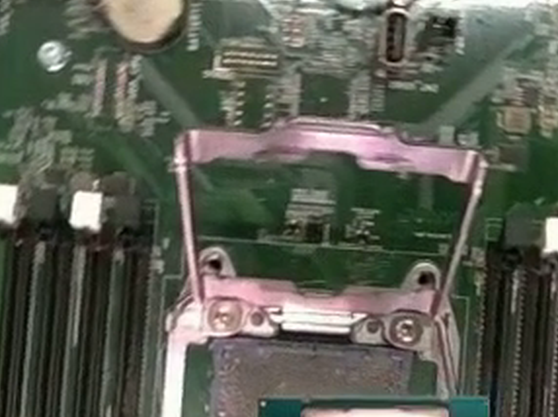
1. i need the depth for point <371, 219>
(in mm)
204 mm
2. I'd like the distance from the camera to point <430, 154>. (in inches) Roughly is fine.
8 in
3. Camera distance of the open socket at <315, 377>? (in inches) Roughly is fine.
8 in
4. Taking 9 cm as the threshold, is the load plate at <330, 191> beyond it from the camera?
yes
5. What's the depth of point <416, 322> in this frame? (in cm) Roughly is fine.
20 cm
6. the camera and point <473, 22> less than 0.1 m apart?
no
